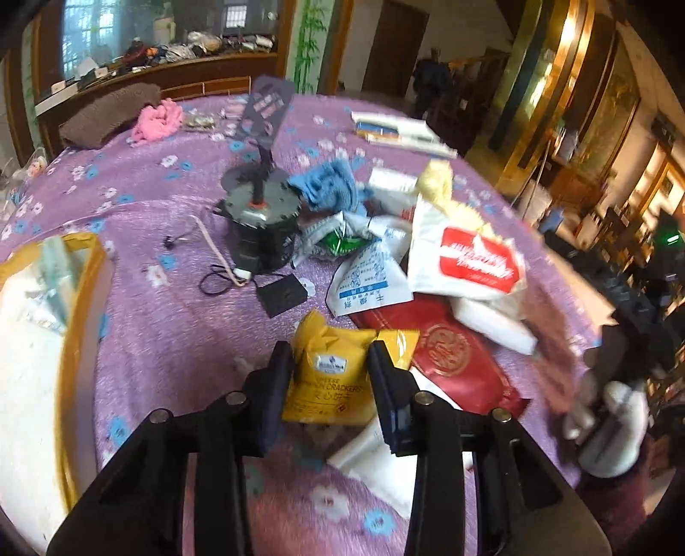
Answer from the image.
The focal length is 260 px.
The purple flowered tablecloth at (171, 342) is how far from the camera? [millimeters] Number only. 157
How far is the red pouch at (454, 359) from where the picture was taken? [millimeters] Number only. 165
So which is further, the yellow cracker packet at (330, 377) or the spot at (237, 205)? spot at (237, 205)
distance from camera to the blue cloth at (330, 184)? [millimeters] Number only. 190
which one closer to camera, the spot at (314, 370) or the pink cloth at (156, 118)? spot at (314, 370)
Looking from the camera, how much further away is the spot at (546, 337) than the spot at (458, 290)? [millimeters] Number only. 44
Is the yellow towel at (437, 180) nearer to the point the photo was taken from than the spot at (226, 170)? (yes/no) Yes
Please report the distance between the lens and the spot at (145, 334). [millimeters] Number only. 155
